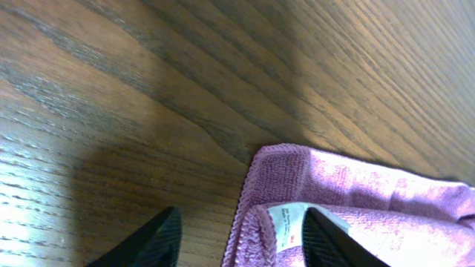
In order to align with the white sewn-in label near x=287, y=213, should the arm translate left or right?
I'd say right.

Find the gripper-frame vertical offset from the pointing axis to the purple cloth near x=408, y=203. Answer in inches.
Shift 2.2 in down.

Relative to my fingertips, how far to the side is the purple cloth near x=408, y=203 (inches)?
Best guess: 5.2 in to the right.

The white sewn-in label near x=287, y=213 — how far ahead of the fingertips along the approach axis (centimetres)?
Estimated 0.6 cm.

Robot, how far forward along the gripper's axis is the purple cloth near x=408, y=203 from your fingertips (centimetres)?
Around 7.1 cm to go.

